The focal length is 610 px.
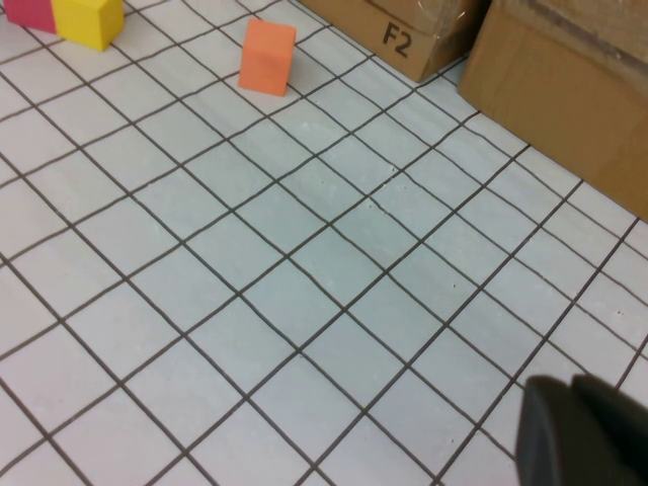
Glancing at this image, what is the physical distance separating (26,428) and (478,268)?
27.4 cm

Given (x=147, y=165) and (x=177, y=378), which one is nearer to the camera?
(x=177, y=378)

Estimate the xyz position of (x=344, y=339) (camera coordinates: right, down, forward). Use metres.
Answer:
(0.013, 0.047, 0.344)

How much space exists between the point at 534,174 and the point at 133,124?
0.294 m

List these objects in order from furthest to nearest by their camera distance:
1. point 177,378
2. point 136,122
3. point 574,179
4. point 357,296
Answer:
point 574,179, point 136,122, point 357,296, point 177,378

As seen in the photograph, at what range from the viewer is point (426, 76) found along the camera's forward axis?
1.671 ft

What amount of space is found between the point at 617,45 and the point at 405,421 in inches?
10.86

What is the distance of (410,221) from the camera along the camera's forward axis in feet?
1.352

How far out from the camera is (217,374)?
0.315 m

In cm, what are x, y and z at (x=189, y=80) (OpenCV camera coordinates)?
(-9.6, -12.8, 44.7)

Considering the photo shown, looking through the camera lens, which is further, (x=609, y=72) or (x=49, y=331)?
(x=609, y=72)

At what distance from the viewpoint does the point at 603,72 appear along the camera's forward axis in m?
0.414

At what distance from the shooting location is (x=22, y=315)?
31.4 centimetres

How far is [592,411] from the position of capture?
0.098 metres

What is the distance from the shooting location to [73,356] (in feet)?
1.005

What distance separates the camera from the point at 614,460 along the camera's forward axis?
8.5cm

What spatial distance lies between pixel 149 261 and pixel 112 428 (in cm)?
9.7

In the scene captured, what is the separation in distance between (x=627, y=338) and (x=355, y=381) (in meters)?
0.188

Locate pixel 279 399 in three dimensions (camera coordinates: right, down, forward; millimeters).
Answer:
(-21, 73, 314)

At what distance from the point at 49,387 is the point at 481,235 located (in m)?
0.280

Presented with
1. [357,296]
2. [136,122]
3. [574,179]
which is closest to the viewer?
[357,296]

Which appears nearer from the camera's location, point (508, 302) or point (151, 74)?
point (508, 302)

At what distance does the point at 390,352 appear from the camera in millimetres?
346
